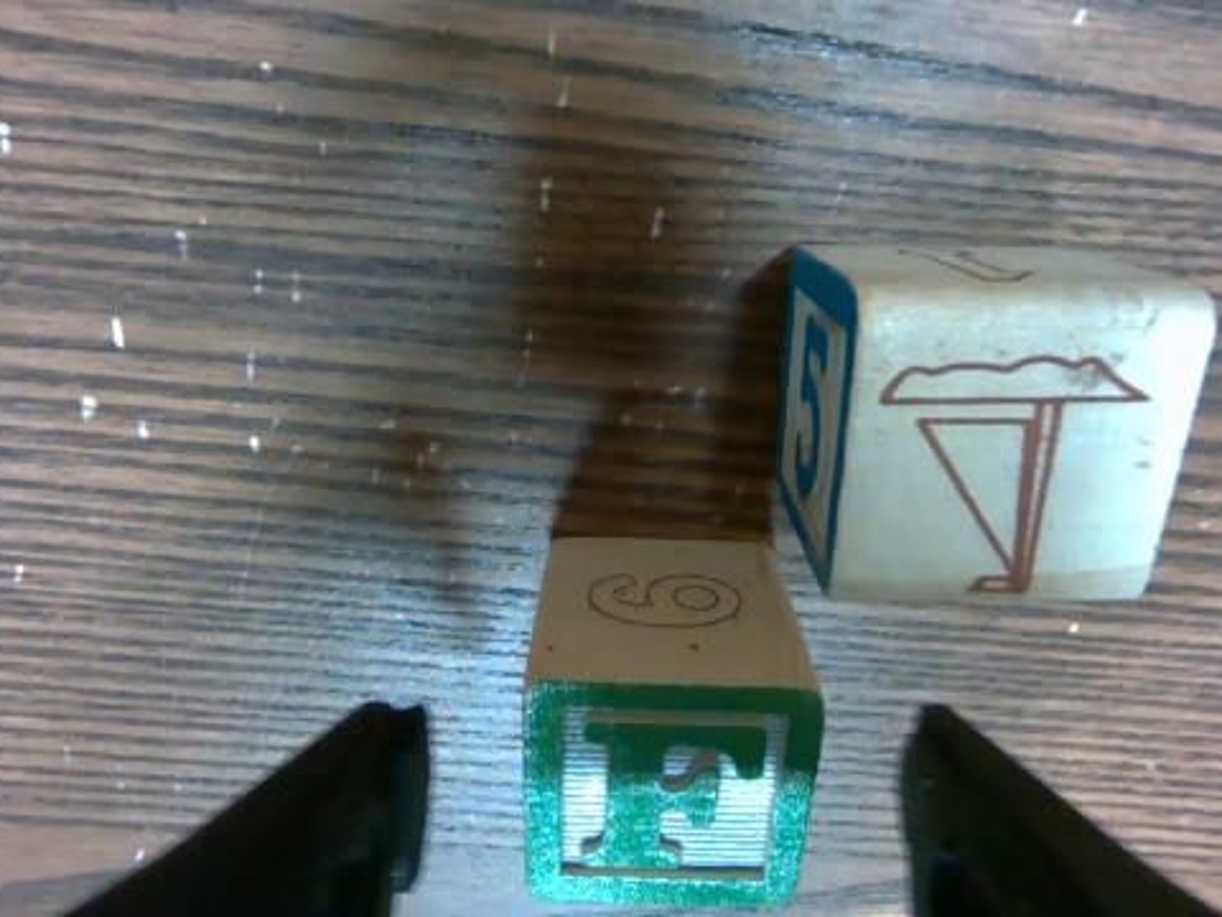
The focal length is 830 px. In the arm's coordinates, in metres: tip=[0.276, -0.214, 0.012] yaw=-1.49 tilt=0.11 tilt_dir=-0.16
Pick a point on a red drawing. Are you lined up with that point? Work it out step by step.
Red drawing: pixel (1045, 383)
Spot straight below the gripper: (627, 752)
Offset right in the image ≈ 0.035 m
Offset up in the image ≈ 0.047 m
Image right, in the arm's axes = (cos(yaw), sin(yaw)) = (cos(-1.49), sin(-1.49)) = (0.081, -0.997)
Image up, in the arm's axes = (-sin(yaw), cos(yaw)) = (0.997, 0.081)
Move = offset right × image right + offset up × image up = 0.035 × (0.081, -0.997) + 0.047 × (0.997, 0.081) = (0.050, -0.031) m
Goal = tip + move = (0.276, -0.214) + (0.050, -0.031) = (0.326, -0.245) m
Distance to move = √(0.050² + (-0.031)²) = 0.059 m
Lined up (within 0.02 m)? 0.059 ≥ 0.02, so no
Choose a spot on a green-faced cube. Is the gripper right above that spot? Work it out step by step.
Green-faced cube: pixel (670, 673)
Spot straight below the gripper: (627, 752)
Offset right in the image ≈ 0.003 m
Offset up in the image ≈ 0.017 m
Image right, in the arm's axes = (cos(yaw), sin(yaw)) = (cos(-1.49), sin(-1.49)) = (0.081, -0.997)
Image up, in the arm's axes = (-sin(yaw), cos(yaw)) = (0.997, 0.081)
Move = offset right × image right + offset up × image up = 0.003 × (0.081, -0.997) + 0.017 × (0.997, 0.081) = (0.017, -0.002) m
Goal = tip + move = (0.276, -0.214) + (0.017, -0.002) = (0.293, -0.216) m
Distance to move = √(0.017² + (-0.002)²) = 0.017 m
Lined up (within 0.02 m)? 0.017 < 0.02, so yes
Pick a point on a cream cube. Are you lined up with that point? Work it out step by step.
Cream cube: pixel (999, 365)
Spot straight below the gripper: (627, 752)
Offset right in the image ≈ 0.030 m
Offset up in the image ≈ 0.049 m
Image right, in the arm's axes = (cos(yaw), sin(yaw)) = (cos(-1.49), sin(-1.49)) = (0.081, -0.997)
Image up, in the arm's axes = (-sin(yaw), cos(yaw)) = (0.997, 0.081)
Move = offset right × image right + offset up × image up = 0.030 × (0.081, -0.997) + 0.049 × (0.997, 0.081) = (0.051, -0.026) m
Goal = tip + move = (0.276, -0.214) + (0.051, -0.026) = (0.327, -0.240) m
Distance to move = √(0.051² + (-0.026)²) = 0.057 m
Lined up (within 0.02 m)? 0.057 ≥ 0.02, so no
